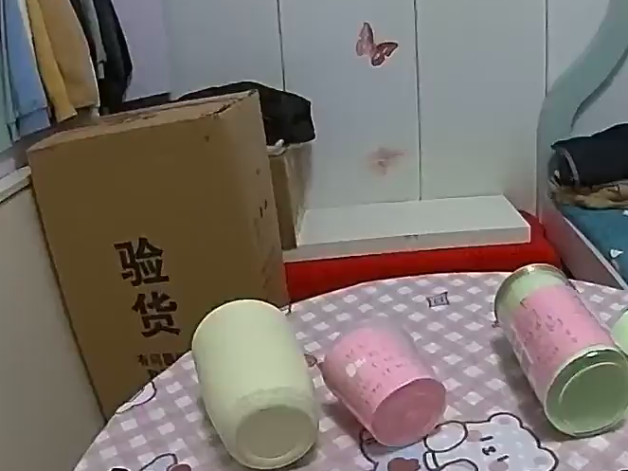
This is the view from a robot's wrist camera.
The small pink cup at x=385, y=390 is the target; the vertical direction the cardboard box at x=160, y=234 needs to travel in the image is down.
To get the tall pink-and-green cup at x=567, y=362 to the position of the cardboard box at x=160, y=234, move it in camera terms 534 mm left, 184 mm up and 732 mm forward.
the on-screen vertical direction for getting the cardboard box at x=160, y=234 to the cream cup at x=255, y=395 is down
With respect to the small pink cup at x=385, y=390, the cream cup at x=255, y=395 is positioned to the left in the frame.
